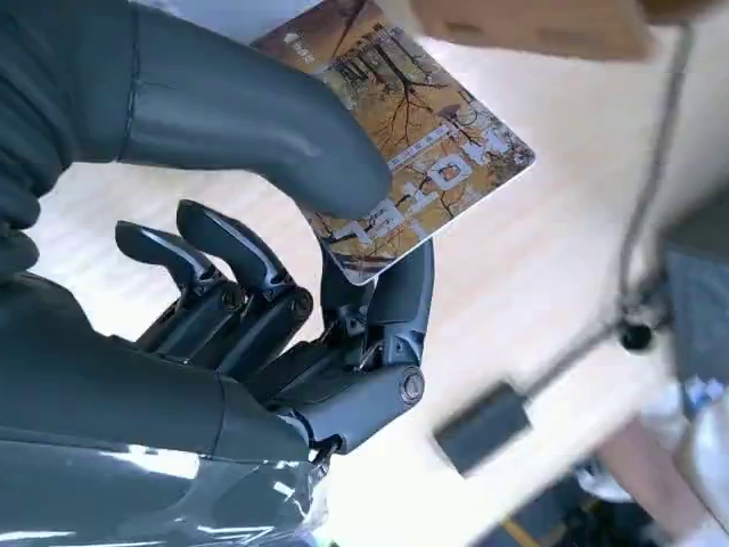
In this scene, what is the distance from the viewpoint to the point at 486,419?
379 millimetres

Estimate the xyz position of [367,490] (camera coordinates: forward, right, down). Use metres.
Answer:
(0.380, 0.003, 0.169)

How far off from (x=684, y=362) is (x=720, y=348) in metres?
0.045

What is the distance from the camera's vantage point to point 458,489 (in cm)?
42.8

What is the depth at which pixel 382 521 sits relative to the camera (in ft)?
1.336

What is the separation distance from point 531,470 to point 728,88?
1.167 ft

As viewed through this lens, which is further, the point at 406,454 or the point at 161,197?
the point at 406,454

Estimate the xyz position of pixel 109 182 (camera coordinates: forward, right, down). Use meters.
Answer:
(0.206, -0.105, -0.038)

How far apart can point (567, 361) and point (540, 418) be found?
0.060 meters

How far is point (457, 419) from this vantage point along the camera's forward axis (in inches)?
15.02

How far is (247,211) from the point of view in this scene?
23.9cm

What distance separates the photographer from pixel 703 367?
47.4 cm

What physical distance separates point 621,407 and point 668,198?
22.9 centimetres

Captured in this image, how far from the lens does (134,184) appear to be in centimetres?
21.1

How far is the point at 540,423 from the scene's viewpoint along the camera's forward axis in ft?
1.413

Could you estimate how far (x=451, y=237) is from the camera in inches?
11.73

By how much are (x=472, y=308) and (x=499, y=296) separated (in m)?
0.023

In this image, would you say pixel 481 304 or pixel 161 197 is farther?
pixel 481 304

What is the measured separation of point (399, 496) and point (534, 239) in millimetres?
233

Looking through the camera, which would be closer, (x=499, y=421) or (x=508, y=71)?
(x=508, y=71)

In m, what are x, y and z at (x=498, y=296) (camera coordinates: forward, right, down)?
(0.339, 0.093, 0.016)
